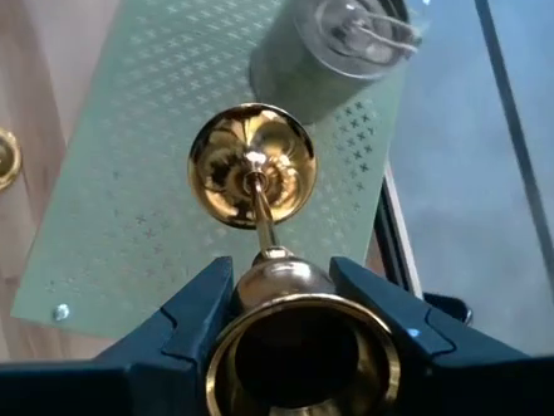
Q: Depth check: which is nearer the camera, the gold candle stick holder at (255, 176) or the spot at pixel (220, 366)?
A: spot at pixel (220, 366)
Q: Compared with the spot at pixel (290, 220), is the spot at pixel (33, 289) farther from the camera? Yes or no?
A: no
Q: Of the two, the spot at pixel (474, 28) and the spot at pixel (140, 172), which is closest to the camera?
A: spot at pixel (140, 172)
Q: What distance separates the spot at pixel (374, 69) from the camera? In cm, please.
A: 24.2
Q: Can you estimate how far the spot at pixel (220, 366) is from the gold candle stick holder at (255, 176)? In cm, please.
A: 13.2
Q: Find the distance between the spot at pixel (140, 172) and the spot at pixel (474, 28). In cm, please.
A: 189.8
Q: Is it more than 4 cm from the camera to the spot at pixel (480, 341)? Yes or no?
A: yes
